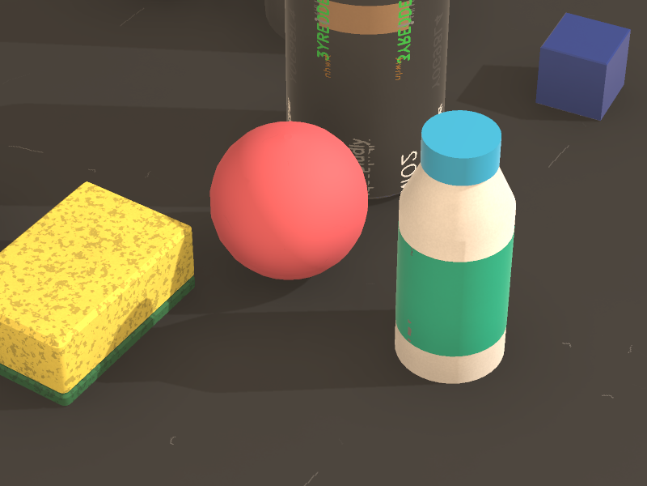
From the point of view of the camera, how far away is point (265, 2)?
968 millimetres

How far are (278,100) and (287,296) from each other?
14.1 cm

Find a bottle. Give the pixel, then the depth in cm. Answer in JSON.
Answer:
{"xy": [454, 252], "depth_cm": 72.5}

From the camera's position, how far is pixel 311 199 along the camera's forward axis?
0.77 m

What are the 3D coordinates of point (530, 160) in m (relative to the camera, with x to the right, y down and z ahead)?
(0.096, -0.038, 0.881)

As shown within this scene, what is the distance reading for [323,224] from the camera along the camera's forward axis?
0.78m

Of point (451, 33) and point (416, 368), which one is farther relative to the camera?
point (451, 33)

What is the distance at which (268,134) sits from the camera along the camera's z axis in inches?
30.99

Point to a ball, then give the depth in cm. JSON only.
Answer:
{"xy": [289, 200], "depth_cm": 77.2}

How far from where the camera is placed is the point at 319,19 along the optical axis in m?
0.80

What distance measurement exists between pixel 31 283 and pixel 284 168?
11.2cm

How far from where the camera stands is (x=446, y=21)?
32.25 inches

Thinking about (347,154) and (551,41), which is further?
(551,41)

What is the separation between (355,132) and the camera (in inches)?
32.61

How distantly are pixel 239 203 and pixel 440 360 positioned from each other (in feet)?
0.34

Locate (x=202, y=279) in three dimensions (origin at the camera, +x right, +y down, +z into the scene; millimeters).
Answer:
(-52, 16, 818)

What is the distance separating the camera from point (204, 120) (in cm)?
90.5

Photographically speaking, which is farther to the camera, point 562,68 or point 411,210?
point 562,68

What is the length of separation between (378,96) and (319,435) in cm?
15.6
